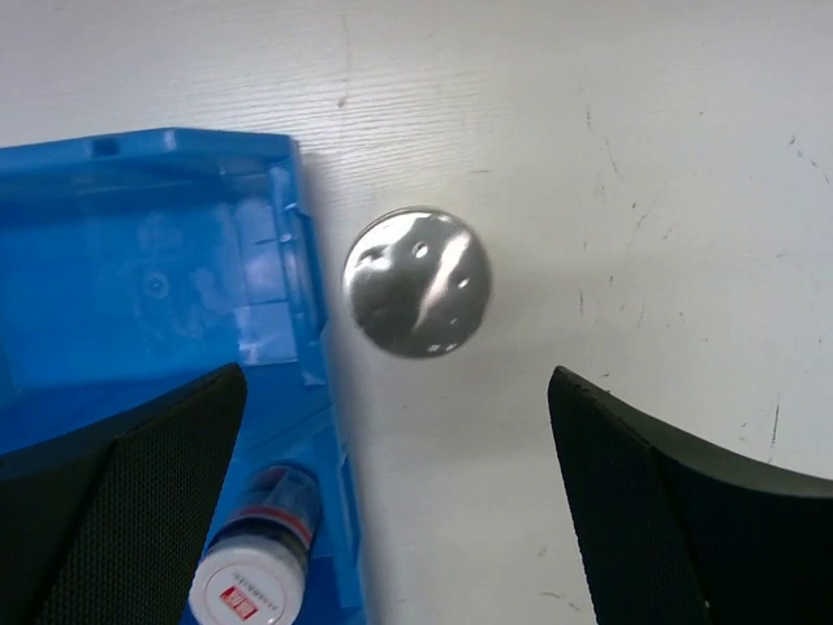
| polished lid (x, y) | column 417, row 280 |
